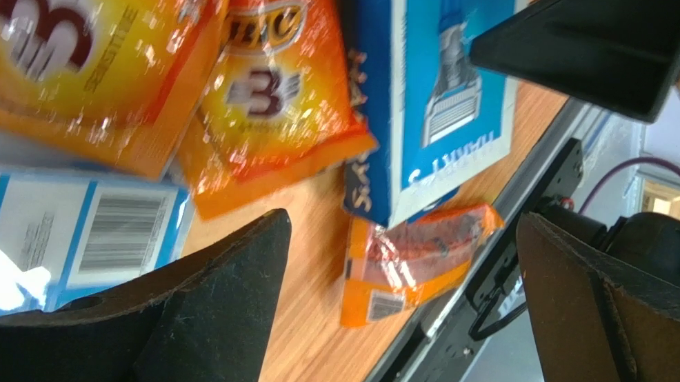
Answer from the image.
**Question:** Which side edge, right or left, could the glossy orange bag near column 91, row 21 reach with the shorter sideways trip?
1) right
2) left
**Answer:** 2

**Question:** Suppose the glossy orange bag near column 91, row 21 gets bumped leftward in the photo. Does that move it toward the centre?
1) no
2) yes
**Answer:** 1

